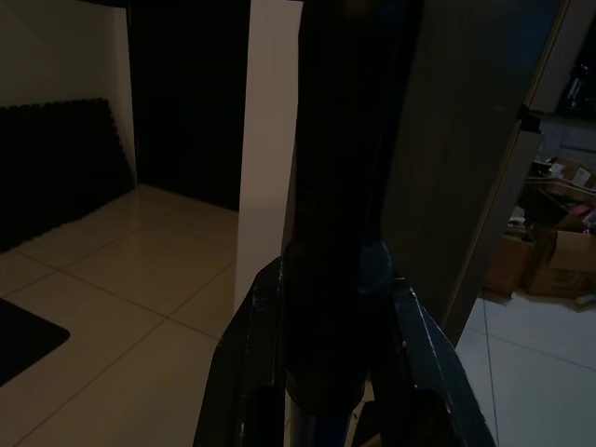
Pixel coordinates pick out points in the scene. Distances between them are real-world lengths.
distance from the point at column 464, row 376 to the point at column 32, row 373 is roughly 113.4 cm
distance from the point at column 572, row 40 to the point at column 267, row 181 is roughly 59.0 cm
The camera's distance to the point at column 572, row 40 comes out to 60.4 cm.
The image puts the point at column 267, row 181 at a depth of 81.8 cm.
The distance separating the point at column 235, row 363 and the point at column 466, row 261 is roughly 81.1 cm.
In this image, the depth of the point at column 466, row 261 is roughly 78.9 cm.
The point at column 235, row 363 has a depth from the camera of 6.6 cm.
